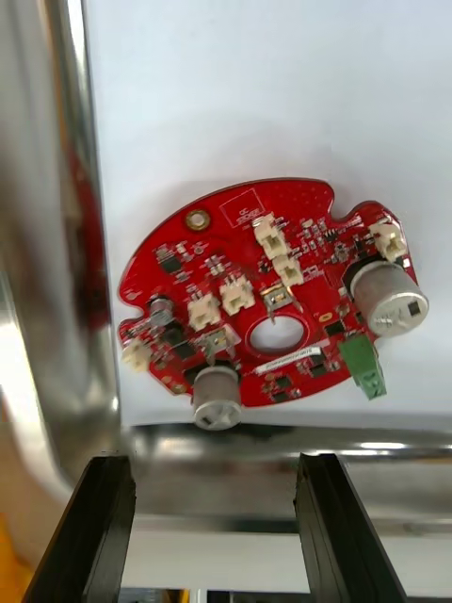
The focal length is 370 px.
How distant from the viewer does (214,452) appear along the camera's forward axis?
0.490ft

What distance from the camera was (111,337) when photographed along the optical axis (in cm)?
12.8

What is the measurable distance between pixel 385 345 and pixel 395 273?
4.5 cm

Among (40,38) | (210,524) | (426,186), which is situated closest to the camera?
(40,38)

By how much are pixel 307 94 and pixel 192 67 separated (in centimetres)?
3.0

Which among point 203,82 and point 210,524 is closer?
point 203,82

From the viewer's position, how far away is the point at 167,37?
8.8 centimetres

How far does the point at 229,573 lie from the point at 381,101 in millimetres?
247

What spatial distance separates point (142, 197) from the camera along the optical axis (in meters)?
0.106

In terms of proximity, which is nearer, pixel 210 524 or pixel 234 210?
pixel 234 210

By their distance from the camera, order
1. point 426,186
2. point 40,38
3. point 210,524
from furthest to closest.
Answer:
point 210,524
point 426,186
point 40,38

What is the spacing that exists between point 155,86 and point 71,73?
21 millimetres

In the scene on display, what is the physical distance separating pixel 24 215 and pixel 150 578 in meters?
0.221

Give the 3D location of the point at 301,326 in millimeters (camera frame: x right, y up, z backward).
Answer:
(28, -11, -122)

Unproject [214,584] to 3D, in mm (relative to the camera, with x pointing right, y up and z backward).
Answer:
(-2, -176, -220)

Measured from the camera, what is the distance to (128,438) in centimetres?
14.7

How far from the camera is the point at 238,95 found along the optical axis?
9.4 centimetres

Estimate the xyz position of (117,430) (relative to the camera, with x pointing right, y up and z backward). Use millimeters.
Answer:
(-40, -55, -146)

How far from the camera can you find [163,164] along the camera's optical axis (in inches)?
4.02

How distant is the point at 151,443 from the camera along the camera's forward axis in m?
0.148

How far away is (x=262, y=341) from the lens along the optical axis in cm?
12.5

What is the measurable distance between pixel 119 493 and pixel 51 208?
0.246 feet

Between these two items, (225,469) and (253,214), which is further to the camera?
(225,469)
